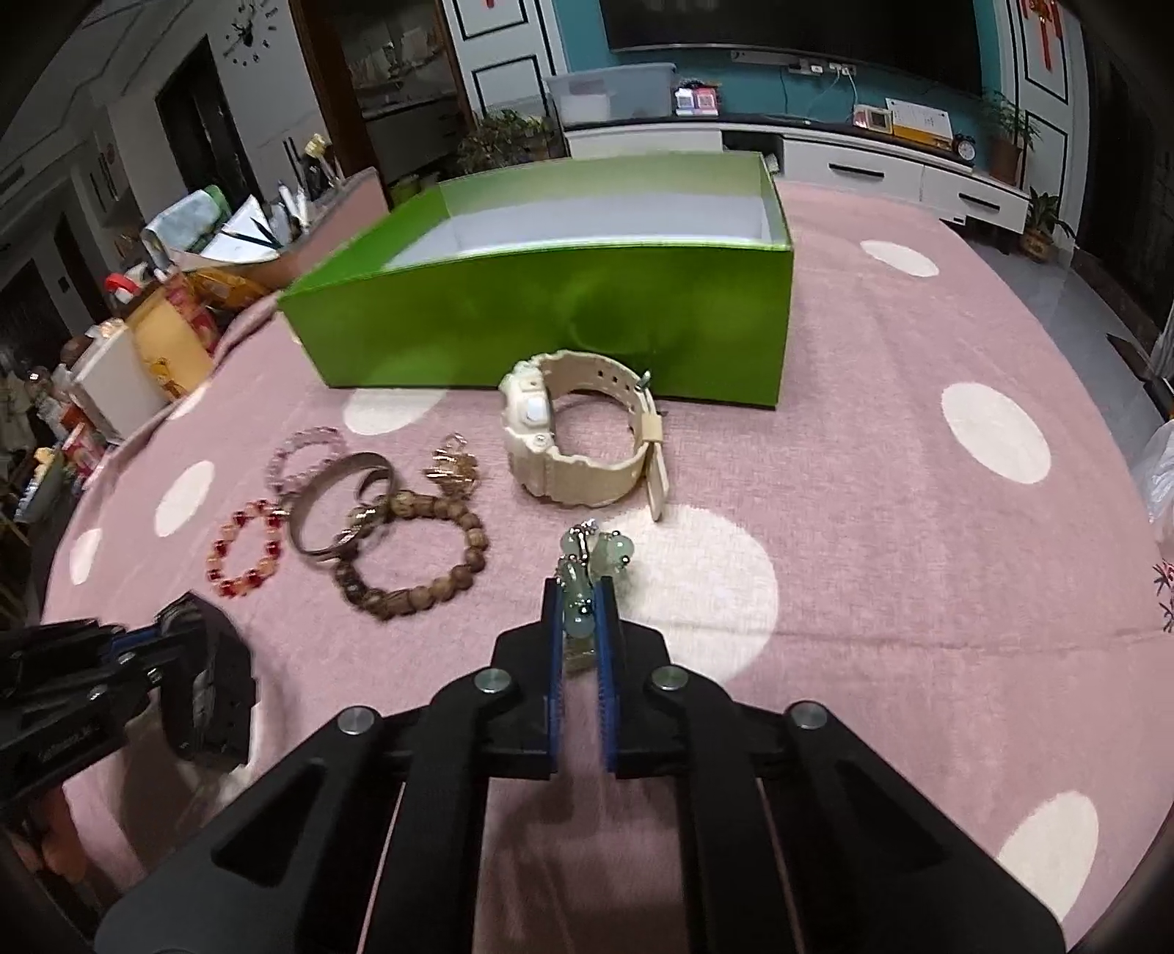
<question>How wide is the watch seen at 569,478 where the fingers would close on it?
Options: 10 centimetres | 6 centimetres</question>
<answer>6 centimetres</answer>
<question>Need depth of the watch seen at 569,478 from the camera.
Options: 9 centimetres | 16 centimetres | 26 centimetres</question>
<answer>16 centimetres</answer>
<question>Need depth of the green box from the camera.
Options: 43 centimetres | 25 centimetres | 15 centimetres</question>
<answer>15 centimetres</answer>
